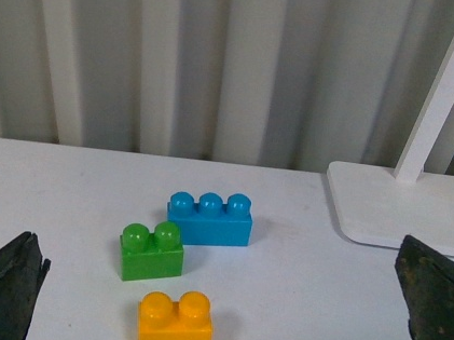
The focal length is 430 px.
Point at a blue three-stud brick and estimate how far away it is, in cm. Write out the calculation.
Pixel: (209, 221)
Opposite edges: (167, 218), (251, 220)
Size in the image = sqrt((251 - 167)**2 + (220 - 218)**2) = 84 px
Real size ~ 9.5 cm
Depth = focal length * real size / size in the image = 430 * 9.5 / 84 = 48.6 cm
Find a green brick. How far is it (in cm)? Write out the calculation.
Pixel: (151, 256)
Opposite edges: (122, 252), (182, 248)
Size in the image = sqrt((182 - 122)**2 + (252 - 248)**2) = 60 px
Real size ~ 6.2 cm
Depth = focal length * real size / size in the image = 430 * 6.2 / 60 = 44.4 cm
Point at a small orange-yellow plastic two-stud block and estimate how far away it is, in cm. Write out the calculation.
Pixel: (173, 328)
Opposite edges: (138, 324), (211, 324)
Size in the image = 211 - 138 = 73 px
Real size ~ 6.3 cm
Depth = focal length * real size / size in the image = 430 * 6.3 / 73 = 37.1 cm
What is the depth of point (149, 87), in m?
0.669
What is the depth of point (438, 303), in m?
0.084
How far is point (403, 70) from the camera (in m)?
0.634
